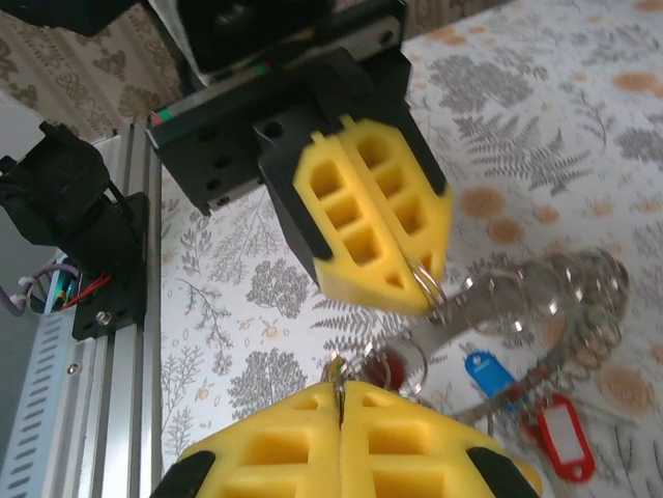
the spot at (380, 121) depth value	13.0 centimetres
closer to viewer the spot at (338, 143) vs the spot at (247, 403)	the spot at (338, 143)
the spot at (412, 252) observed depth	12.7 centimetres
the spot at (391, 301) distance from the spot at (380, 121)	5.7 centimetres
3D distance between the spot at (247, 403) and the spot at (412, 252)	23.3 centimetres
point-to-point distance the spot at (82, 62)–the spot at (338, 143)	63.2 centimetres
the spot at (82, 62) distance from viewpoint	58.2 centimetres
